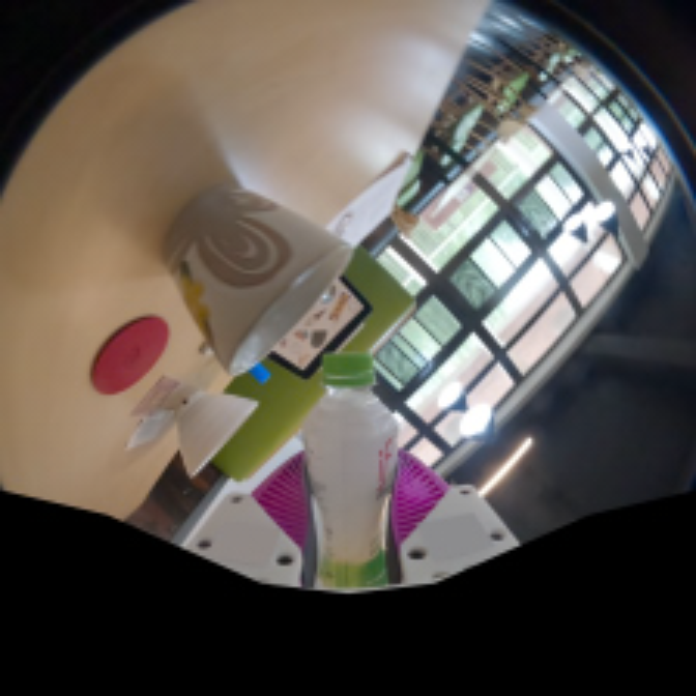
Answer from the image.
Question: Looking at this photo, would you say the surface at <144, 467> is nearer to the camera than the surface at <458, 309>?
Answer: Yes.

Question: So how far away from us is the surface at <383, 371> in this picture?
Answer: ~10.0 feet.

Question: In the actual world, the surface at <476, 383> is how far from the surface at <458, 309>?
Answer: ~3.0 feet.

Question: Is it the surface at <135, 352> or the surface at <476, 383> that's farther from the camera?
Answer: The surface at <476, 383>.

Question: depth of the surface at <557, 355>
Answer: ~8.7 feet.

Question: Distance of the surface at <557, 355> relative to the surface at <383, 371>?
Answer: ~7.4 feet.

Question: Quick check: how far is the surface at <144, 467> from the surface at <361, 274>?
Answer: ~3.5 feet.

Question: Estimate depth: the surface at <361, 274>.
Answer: ~3.8 feet.

